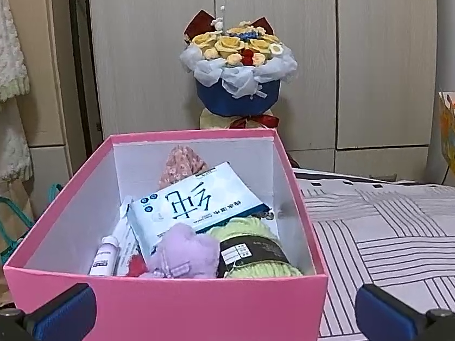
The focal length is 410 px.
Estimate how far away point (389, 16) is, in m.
1.057
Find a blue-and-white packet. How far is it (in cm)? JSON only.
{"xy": [206, 199], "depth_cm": 38.4}
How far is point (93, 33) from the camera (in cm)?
104.6
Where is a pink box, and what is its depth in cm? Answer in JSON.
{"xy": [160, 334], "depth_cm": 24.0}
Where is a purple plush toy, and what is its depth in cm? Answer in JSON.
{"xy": [184, 253], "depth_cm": 29.6}
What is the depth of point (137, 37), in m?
1.059
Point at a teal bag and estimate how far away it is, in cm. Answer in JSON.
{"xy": [0, 199], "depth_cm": 108.6}
